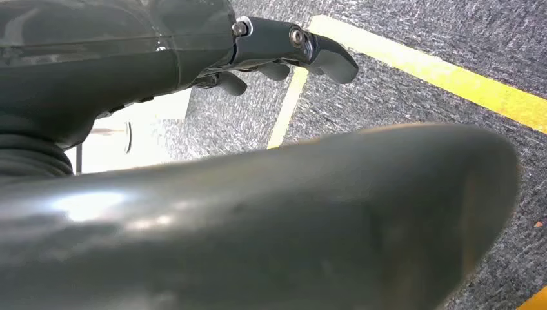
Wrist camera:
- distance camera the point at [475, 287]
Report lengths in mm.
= 641
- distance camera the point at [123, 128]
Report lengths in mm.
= 1905
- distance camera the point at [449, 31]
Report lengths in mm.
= 584
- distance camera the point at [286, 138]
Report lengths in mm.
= 947
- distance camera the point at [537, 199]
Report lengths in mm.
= 539
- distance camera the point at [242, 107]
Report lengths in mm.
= 1065
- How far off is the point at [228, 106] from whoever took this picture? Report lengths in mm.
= 1127
